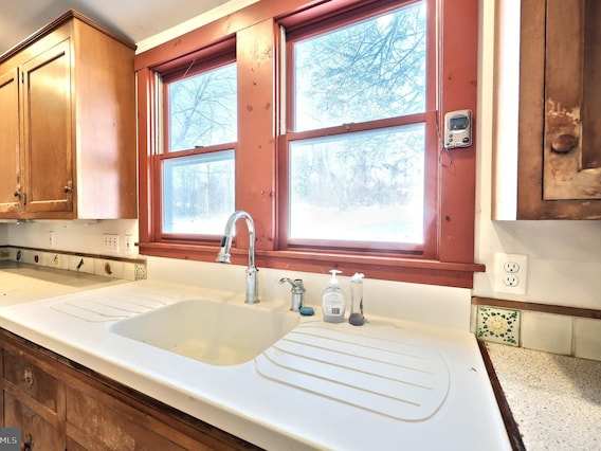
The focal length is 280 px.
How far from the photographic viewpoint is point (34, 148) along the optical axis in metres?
1.41

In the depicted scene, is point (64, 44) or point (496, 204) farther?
point (64, 44)

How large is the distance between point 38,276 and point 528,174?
89.2 inches

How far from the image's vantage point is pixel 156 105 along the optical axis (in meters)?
1.47

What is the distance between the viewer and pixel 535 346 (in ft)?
2.54

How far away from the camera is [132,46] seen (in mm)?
1457

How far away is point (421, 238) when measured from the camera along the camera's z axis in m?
0.95

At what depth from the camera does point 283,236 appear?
116 centimetres

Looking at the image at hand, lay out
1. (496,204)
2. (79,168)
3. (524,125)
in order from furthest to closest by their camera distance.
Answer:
(79,168) → (496,204) → (524,125)

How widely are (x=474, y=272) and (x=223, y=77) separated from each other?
1304 millimetres

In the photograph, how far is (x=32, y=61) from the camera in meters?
1.39

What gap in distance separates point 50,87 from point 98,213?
0.67m

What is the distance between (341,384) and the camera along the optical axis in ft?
1.81

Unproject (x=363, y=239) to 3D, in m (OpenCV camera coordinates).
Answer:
(0.22, 0.05, 1.04)

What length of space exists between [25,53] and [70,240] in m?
1.08

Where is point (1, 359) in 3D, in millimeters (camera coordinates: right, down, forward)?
(-1069, 479, 959)

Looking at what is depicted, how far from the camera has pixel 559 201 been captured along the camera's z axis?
52 cm

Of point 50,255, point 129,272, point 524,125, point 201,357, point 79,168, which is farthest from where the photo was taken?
point 50,255

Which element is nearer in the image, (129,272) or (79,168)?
(79,168)

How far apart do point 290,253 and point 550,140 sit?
78 centimetres

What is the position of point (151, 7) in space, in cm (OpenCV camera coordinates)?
(-68, -99, 126)

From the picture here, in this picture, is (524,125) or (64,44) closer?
(524,125)

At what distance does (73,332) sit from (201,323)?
1.38 feet
